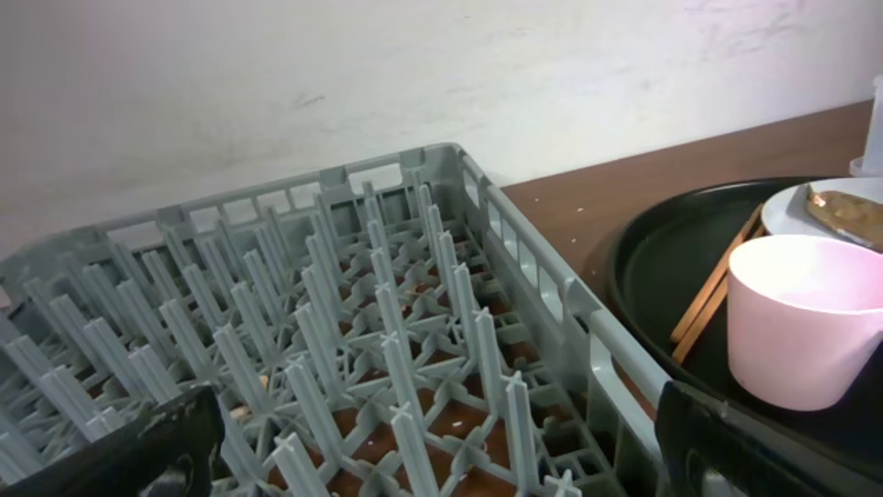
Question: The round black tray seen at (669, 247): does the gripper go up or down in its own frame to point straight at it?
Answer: Down.

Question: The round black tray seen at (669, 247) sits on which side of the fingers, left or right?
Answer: Right.

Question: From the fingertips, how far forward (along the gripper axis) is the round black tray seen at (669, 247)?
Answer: 0.323 m.

